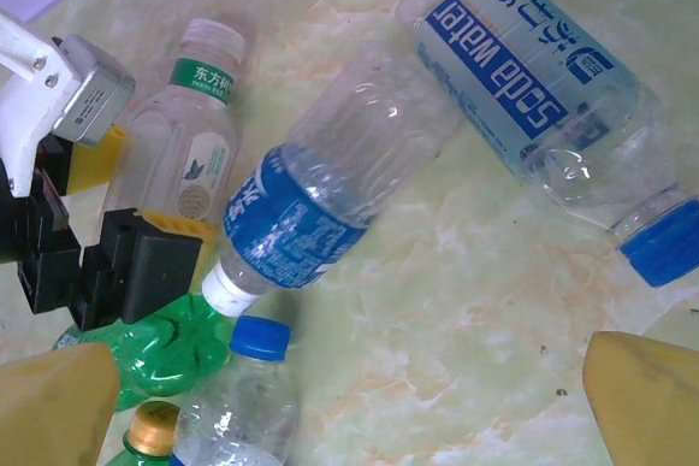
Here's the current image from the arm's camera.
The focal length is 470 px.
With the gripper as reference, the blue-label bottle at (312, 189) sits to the left.
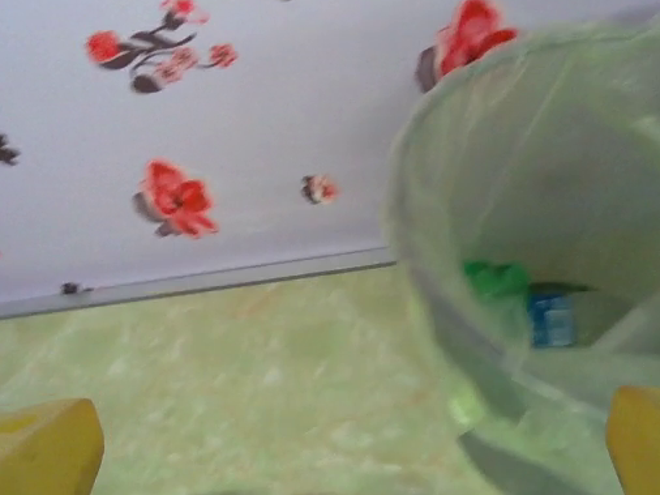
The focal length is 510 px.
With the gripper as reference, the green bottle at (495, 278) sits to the right.
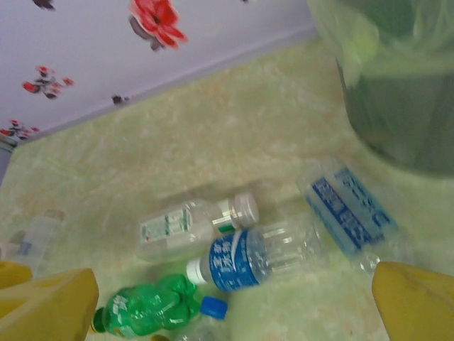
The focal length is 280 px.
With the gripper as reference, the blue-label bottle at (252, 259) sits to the right.
